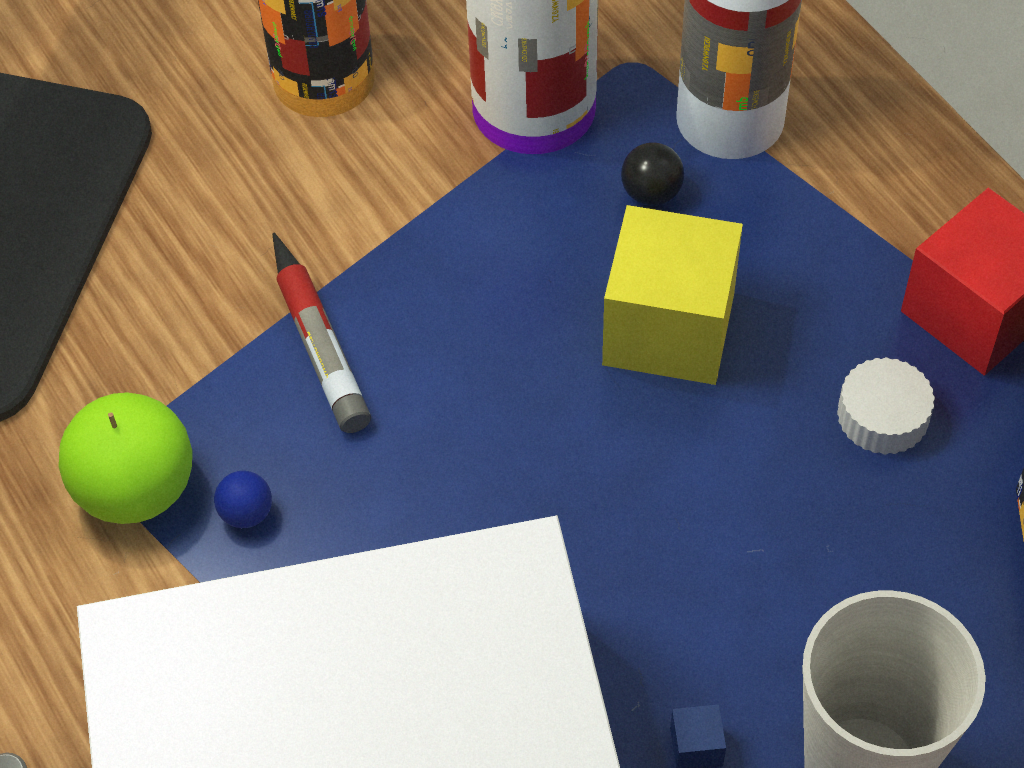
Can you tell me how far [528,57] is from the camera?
41.17 inches

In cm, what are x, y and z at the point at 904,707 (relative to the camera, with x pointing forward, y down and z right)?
(89.9, 14.4, 17.5)

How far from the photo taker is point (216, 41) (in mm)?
1163

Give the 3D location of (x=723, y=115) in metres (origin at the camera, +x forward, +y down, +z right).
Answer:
(1.077, -0.143, 0.113)

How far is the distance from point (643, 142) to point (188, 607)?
1.310 feet

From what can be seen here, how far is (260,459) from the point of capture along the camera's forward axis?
1.007 meters

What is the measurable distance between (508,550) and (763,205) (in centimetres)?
30.4

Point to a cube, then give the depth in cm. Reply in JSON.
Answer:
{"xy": [972, 282], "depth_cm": 98.9}

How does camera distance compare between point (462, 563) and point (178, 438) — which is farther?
point (178, 438)

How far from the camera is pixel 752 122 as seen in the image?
3.551 ft

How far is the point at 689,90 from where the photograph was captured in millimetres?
1081

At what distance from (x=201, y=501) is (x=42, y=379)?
0.378ft

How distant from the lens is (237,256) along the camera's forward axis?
1.078m

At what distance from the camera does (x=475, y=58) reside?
107.3cm

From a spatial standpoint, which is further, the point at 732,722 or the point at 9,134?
the point at 9,134

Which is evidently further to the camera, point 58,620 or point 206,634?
point 58,620

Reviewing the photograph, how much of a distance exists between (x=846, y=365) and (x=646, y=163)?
0.492 ft

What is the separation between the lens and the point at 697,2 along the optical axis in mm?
1024
